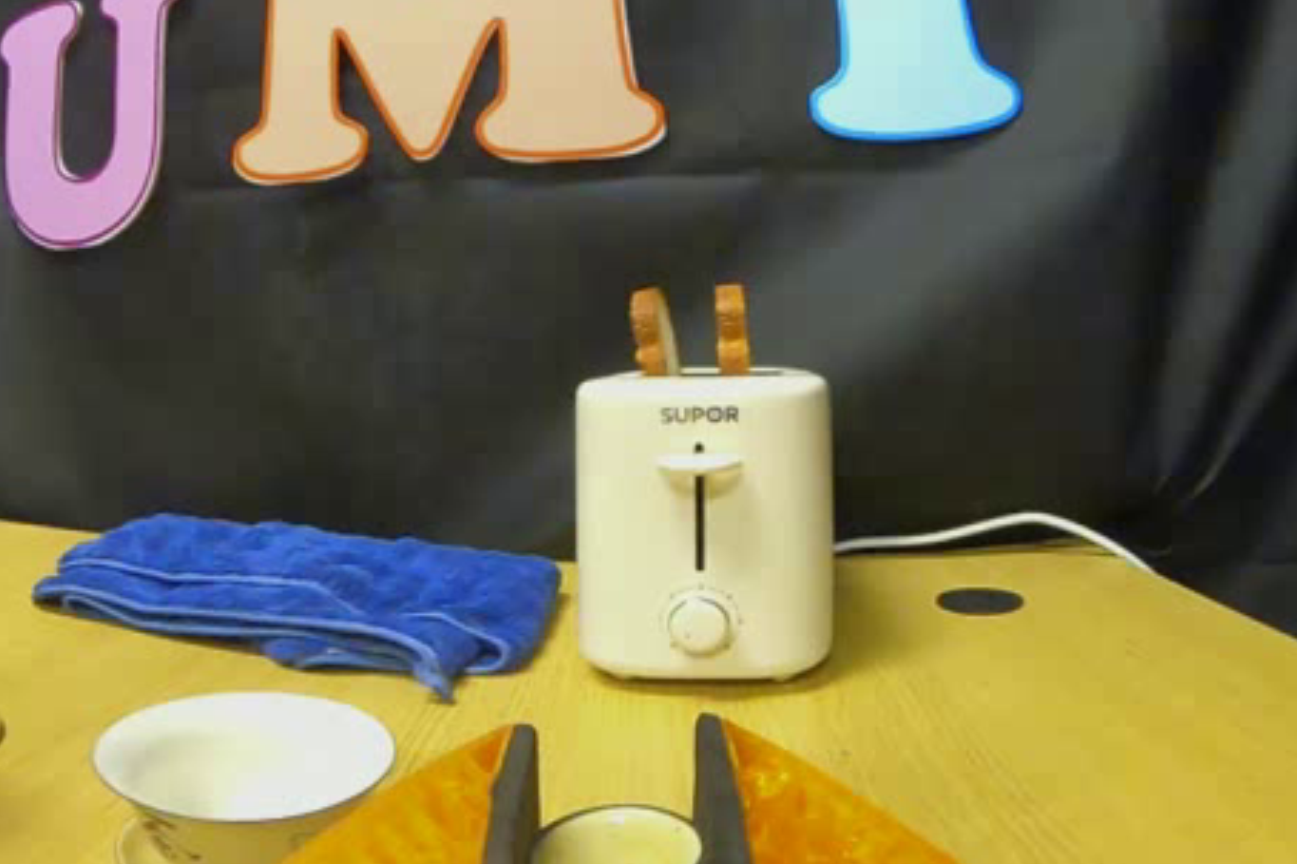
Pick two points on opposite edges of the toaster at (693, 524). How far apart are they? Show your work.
Actual size ≈ 13.5 cm
Edge pixels: (577, 524), (830, 524)
Size in pixels = 830 - 577 = 253 px
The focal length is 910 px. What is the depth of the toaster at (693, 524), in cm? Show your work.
Distance = focal length × actual size / size in pixels = 910 × 13.5 / 253 = 48.6 cm
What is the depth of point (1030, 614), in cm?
54.7
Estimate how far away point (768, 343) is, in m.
0.81
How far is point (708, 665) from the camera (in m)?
0.45
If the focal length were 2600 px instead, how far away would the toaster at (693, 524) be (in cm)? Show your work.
Distance = focal length × actual size / size in pixels = 2600 × 13.5 / 253 = 138.7 cm
